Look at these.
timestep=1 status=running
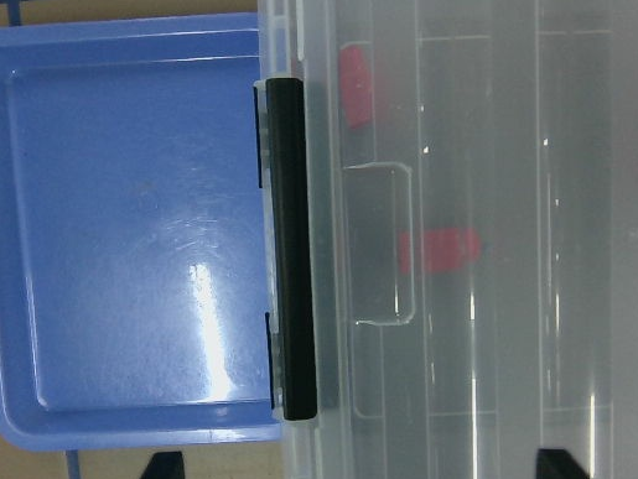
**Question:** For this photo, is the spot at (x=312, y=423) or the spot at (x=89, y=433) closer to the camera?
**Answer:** The spot at (x=312, y=423).

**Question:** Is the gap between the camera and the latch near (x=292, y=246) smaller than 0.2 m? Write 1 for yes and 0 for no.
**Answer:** 0

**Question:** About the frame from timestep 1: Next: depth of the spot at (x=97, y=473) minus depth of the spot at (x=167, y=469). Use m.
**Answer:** ~0.354 m.

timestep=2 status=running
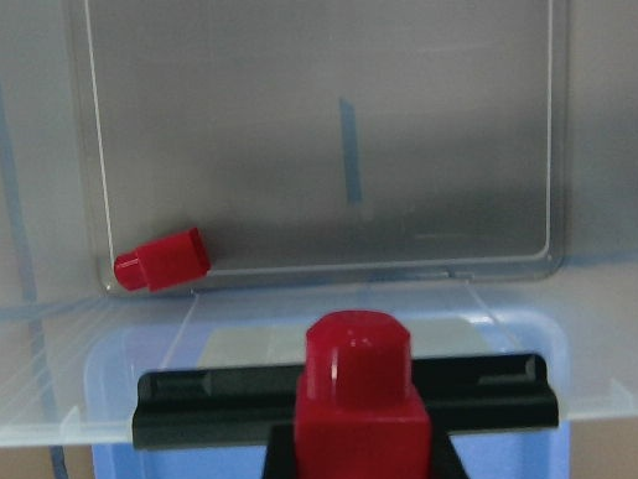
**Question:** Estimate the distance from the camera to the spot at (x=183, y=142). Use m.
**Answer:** ~0.391 m.

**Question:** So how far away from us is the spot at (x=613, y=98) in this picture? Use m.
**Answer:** ~0.391 m.

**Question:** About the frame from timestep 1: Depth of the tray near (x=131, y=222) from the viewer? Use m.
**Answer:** ~0.469 m.

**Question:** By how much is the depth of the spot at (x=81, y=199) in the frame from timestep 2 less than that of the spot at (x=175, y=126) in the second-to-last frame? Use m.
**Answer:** 0.067 m.

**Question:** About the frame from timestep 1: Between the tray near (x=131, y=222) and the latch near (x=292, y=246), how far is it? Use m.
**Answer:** ~0.222 m.

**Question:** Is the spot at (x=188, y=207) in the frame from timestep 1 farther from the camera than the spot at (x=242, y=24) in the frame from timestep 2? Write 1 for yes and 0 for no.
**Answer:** 1

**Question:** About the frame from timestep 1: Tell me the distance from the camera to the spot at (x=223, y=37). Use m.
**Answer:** ~0.441 m.

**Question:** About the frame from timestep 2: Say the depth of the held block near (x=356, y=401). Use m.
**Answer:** ~0.141 m.

